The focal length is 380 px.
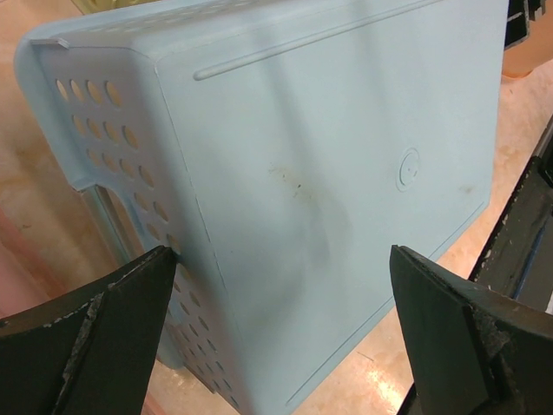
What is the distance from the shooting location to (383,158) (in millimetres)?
191

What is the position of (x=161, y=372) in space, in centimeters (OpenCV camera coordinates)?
(-7.5, 10.8, 24.4)

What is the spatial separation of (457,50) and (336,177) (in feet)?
0.393

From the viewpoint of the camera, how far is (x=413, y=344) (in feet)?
0.399

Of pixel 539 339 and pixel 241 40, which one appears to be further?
pixel 241 40

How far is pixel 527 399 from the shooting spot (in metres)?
0.066

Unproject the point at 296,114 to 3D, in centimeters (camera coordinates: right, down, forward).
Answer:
(0.8, -3.7, 14.8)

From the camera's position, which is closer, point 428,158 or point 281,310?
point 281,310

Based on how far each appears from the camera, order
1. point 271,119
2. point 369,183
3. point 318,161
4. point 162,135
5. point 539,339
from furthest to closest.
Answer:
1. point 369,183
2. point 318,161
3. point 271,119
4. point 162,135
5. point 539,339

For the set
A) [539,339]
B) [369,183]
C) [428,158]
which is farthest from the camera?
[428,158]

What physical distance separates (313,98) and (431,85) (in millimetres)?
93

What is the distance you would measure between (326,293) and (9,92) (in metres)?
0.229

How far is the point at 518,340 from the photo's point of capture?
0.068 meters

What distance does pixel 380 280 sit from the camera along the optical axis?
21.5 cm

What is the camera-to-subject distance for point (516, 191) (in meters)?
0.491

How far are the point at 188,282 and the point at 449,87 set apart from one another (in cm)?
18.4

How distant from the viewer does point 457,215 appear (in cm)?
26.2

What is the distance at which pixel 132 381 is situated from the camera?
10.7cm

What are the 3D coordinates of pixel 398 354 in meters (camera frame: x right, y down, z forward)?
(0.112, 0.135, 0.341)

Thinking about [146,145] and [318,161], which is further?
[318,161]

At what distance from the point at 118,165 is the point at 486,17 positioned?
234 millimetres

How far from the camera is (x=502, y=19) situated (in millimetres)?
247

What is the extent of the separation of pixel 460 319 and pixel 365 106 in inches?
4.39
